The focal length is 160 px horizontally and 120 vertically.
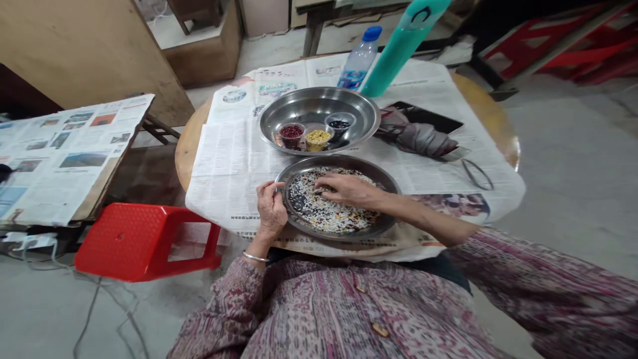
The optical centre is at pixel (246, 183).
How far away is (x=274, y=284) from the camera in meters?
0.34

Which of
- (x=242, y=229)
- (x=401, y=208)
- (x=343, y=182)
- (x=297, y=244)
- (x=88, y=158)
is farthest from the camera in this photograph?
(x=88, y=158)

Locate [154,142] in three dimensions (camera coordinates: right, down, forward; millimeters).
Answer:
(-835, -491, 1448)

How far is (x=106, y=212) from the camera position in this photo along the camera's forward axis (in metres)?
0.60

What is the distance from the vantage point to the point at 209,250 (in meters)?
0.77

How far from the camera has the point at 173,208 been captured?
56.8 cm

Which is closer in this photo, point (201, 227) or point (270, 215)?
point (270, 215)

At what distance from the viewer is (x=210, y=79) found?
1790mm

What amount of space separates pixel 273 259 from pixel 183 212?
1.144ft

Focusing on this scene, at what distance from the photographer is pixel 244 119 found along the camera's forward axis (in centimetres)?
53.1

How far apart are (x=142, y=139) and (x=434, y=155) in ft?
6.19

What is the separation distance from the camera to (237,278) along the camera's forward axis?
28.2 cm

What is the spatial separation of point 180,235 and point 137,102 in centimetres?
101.7

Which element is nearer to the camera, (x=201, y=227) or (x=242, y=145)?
(x=242, y=145)

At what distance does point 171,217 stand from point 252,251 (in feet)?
1.16

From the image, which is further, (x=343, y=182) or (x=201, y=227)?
(x=201, y=227)

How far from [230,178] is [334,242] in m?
0.32

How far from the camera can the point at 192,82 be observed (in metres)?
1.95

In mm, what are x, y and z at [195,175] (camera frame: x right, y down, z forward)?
(-155, -33, 487)

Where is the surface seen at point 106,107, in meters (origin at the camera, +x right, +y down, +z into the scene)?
(-0.808, -0.581, 0.921)

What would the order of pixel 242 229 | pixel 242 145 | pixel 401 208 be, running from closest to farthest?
pixel 401 208 → pixel 242 229 → pixel 242 145

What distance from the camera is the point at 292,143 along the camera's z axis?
1.315 feet

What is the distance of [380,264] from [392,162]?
30.9 cm
